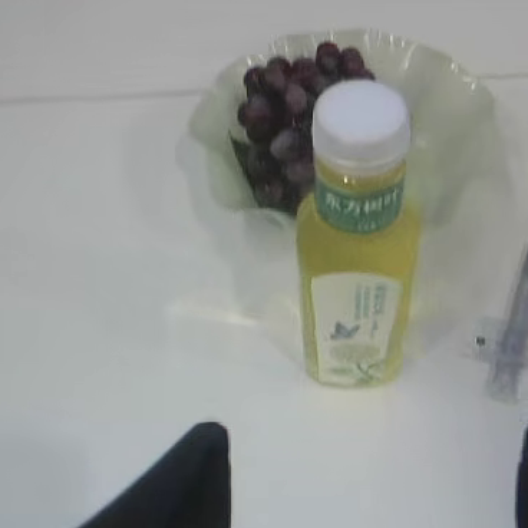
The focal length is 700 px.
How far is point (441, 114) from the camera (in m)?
0.546
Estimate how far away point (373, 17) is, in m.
0.653
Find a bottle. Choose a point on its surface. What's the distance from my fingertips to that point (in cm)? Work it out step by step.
Where the fingertips would meet: at (373, 469), depth ≈ 12.0 cm
Bottle: at (357, 234), depth ≈ 32.5 cm
Forward = object depth - fingertip depth = 32.5 - 12.0 = 20.5 cm
Right of the fingertips ≈ -0.3 cm
Down from the fingertips ≈ -5.4 cm
Distance = √(forward² + right² + down²) = √(20.5² + (-0.3)² + (-5.4)²) = 21.2 cm
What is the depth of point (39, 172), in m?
0.532
